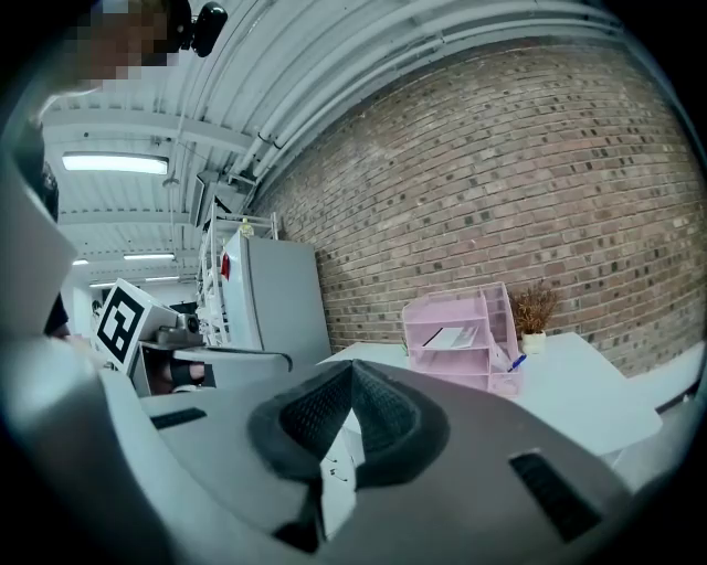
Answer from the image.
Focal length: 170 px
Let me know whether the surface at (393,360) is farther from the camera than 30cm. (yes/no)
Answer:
Yes.
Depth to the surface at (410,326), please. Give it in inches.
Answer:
19.1in.
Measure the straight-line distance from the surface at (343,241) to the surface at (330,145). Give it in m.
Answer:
0.848m.
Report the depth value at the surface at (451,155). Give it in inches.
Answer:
25.9in.
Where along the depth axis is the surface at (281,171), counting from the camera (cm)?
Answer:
161.9cm.
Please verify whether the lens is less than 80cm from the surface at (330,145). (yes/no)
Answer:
No.
